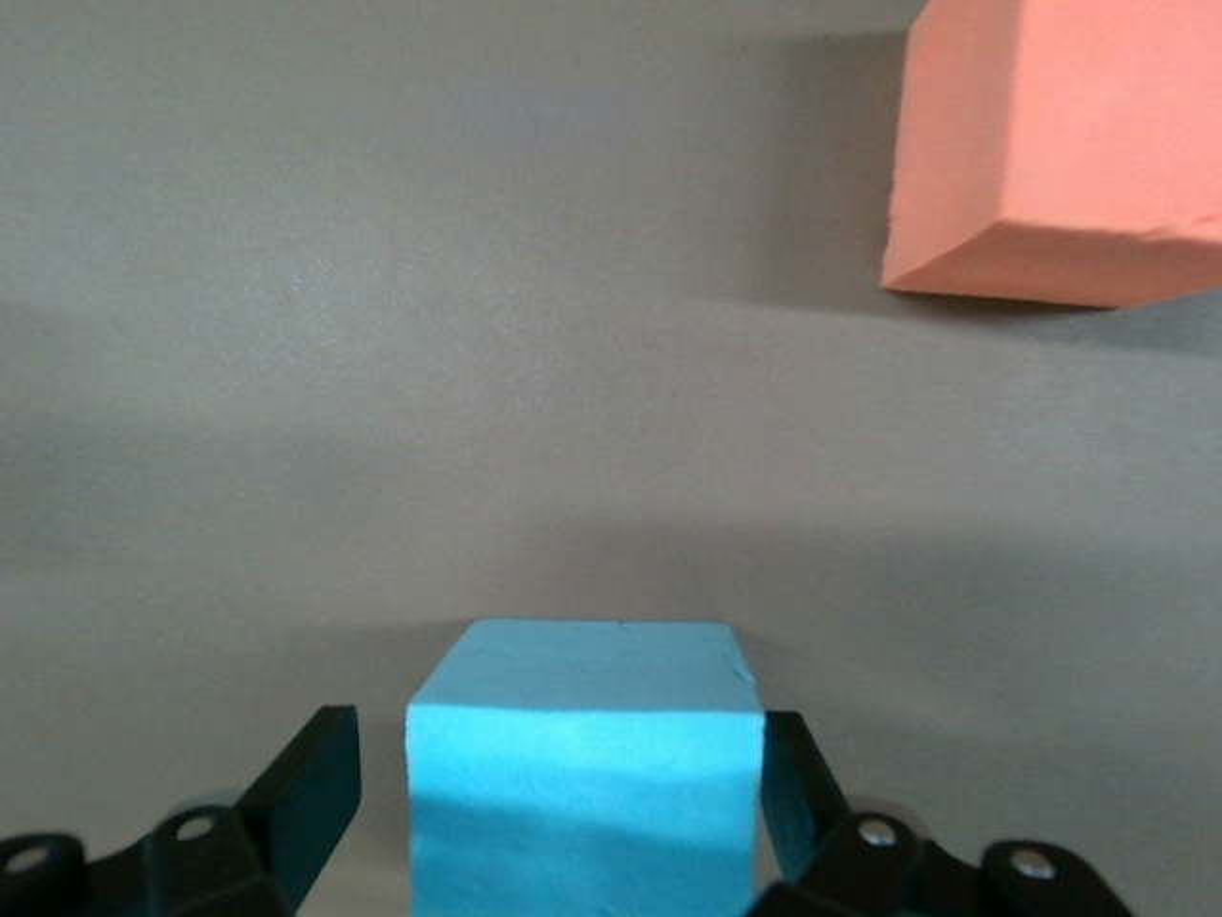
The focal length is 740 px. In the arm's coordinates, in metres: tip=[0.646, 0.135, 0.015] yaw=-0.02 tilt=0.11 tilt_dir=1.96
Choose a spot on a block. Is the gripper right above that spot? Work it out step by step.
Block: pixel (585, 767)
Going straight down, the gripper lands at: (567, 730)
Error right in the image ~ 0.007 m
Error up in the image ~ 0.007 m, after correcting for the viewing angle (in raw pixels, the point is below the landing spot)
Image right, in the arm's axes = (cos(yaw), sin(yaw)) = (cos(-0.02), sin(-0.02)) = (1.000, -0.020)
Image up, in the arm's axes = (-sin(yaw), cos(yaw)) = (0.020, 1.000)
Move = error right * image right + error up * image up = 0.007 * (1.000, -0.020) + 0.007 * (0.020, 1.000) = (0.007, 0.007) m
Goal = tip + move = (0.646, 0.135) + (0.007, 0.007) = (0.653, 0.142) m
Length of the move = sqrt(0.007**2 + 0.007**2) = 0.010 m
Lined up (within 0.02 m)? 0.010 < 0.02, so yes
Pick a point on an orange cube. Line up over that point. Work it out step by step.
Orange cube: pixel (1058, 142)
Going straight down, the gripper lands at: (567, 730)
Error right in the image ~ 0.086 m
Error up in the image ~ 0.112 m
Image right, in the arm's axes = (cos(yaw), sin(yaw)) = (cos(-0.02), sin(-0.02)) = (1.000, -0.020)
Image up, in the arm's axes = (-sin(yaw), cos(yaw)) = (0.020, 1.000)
Move = error right * image right + error up * image up = 0.086 * (1.000, -0.020) + 0.112 * (0.020, 1.000) = (0.088, 0.110) m
Goal = tip + move = (0.646, 0.135) + (0.088, 0.110) = (0.734, 0.245) m
Length of the move = sqrt(0.088**2 + 0.110**2) = 0.141 m
Lined up already (within 0.02 m)? 0.141 >= 0.02, so no
